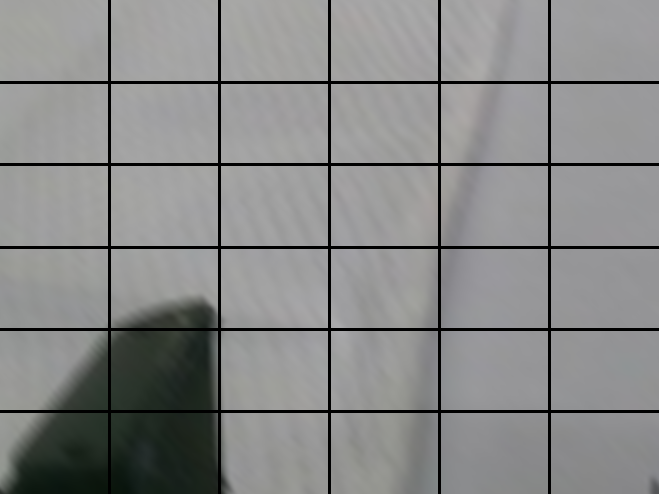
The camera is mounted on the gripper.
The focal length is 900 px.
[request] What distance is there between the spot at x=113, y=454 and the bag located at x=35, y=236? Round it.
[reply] My estimate is 0.21m.
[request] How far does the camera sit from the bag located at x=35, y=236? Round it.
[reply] Roughly 0.27m.
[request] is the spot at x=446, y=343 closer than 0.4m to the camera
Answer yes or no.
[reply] yes
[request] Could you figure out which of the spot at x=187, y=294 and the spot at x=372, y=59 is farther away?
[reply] The spot at x=372, y=59 is more distant.
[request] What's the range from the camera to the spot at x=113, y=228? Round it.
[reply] About 0.26m.
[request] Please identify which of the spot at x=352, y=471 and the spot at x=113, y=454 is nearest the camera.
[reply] The spot at x=113, y=454, by the look of it.
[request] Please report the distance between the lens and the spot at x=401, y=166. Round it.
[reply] The depth is 0.27m.
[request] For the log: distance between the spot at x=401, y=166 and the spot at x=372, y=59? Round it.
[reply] ~0.07m
